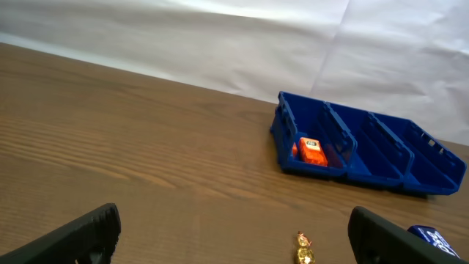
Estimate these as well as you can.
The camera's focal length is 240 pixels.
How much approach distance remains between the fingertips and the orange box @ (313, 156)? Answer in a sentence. In the pointing direction, the distance still to close between the jaws and the orange box @ (313, 156) is 27.4 cm.
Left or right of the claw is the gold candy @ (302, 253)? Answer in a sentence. Measured against the claw, the gold candy @ (302, 253) lies right.
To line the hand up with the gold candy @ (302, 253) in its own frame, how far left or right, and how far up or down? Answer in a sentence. The sideways and vertical offset from the gripper's axis to the gold candy @ (302, 253) is 7.5 cm right and 16.6 cm down.
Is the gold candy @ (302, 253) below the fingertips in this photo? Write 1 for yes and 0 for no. 1.
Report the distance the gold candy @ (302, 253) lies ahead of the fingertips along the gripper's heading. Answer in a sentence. Moving straight along its axis, the tool tip reaches the level of the gold candy @ (302, 253) after 11.1 cm.
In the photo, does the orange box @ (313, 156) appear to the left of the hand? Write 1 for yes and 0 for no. 0
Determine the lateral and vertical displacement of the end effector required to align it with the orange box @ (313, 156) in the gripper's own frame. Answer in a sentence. The sideways and vertical offset from the gripper's axis to the orange box @ (313, 156) is 12.2 cm right and 13.8 cm down.
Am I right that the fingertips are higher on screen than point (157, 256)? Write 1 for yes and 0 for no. 1.
